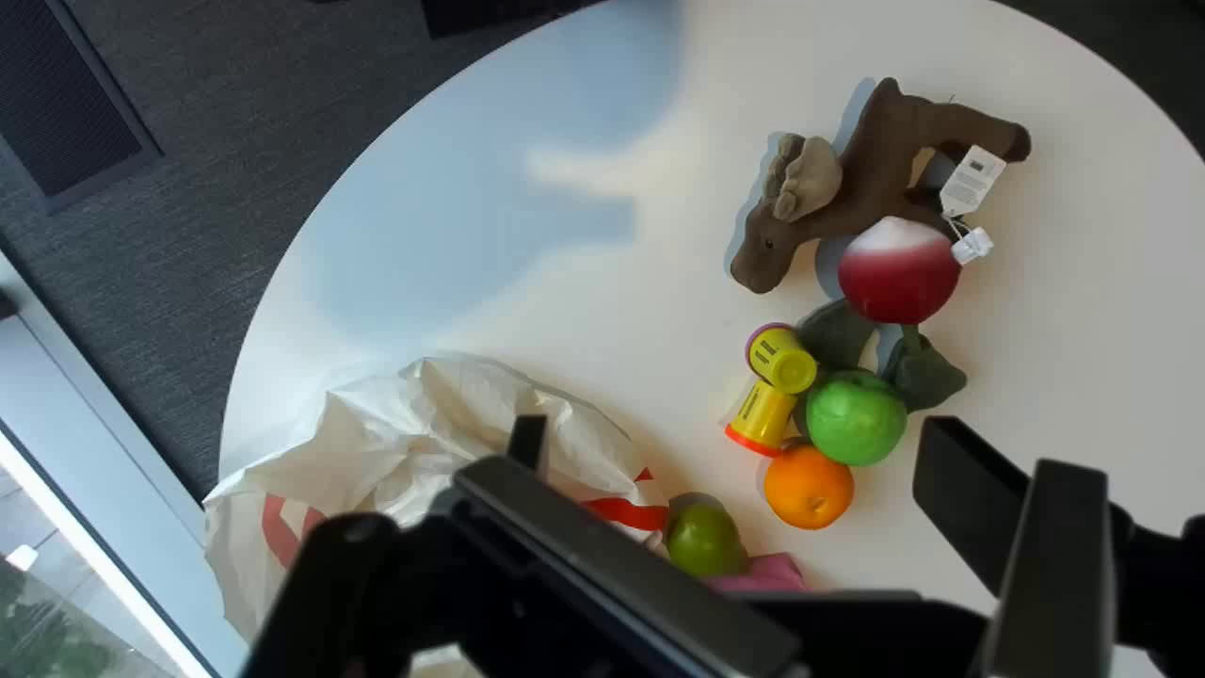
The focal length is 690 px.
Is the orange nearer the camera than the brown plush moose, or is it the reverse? The brown plush moose.
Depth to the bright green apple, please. 54.1 cm.
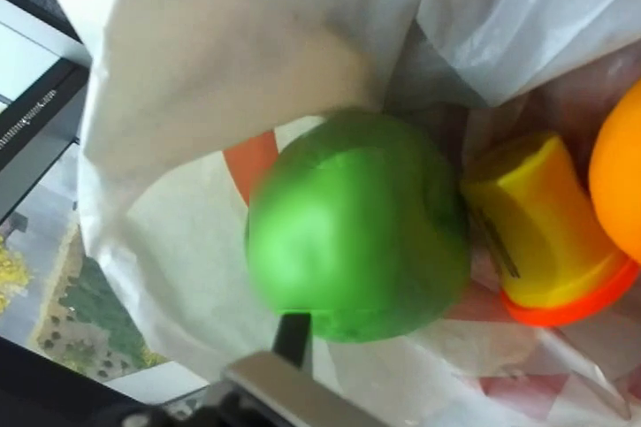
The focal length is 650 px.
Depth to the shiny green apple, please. 17.5 cm.
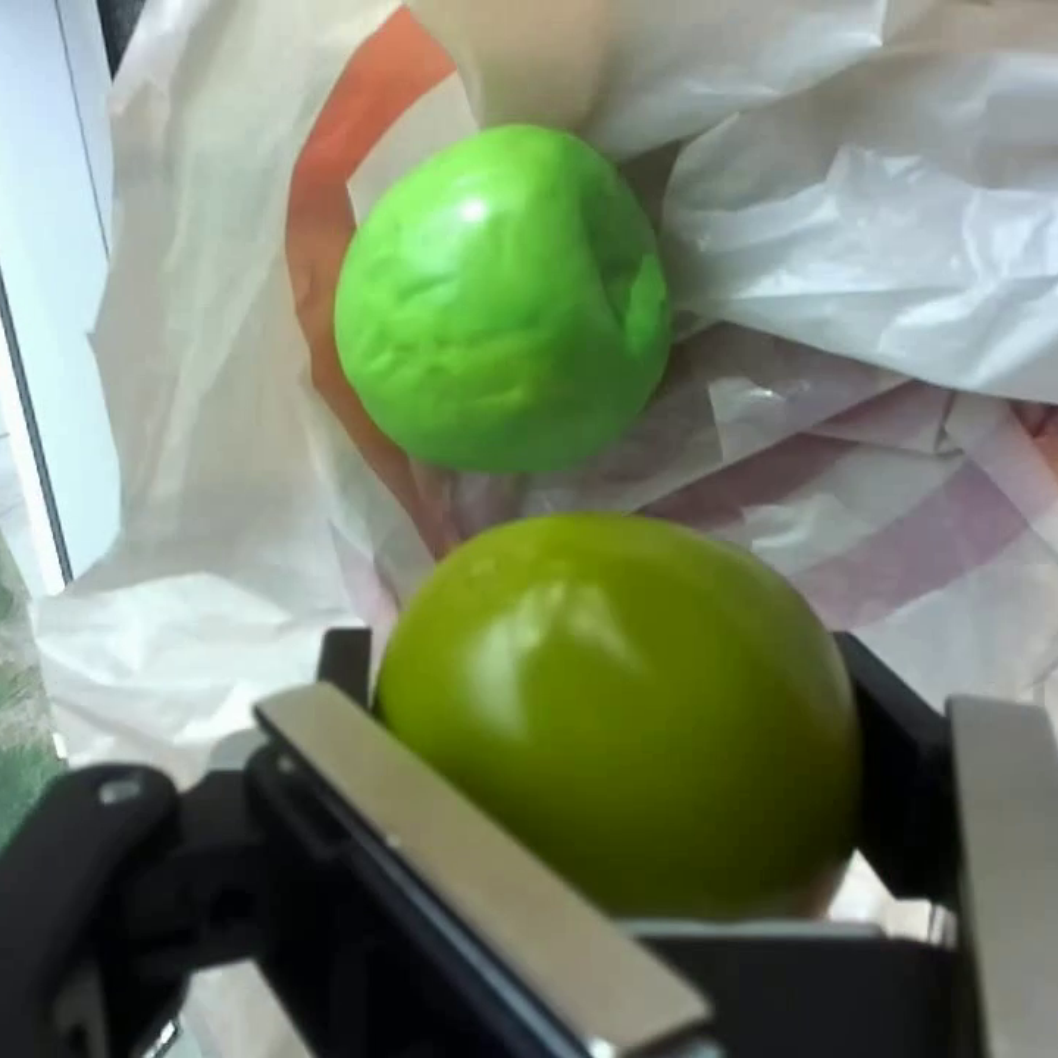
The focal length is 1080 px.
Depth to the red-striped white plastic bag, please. 22.9 cm.
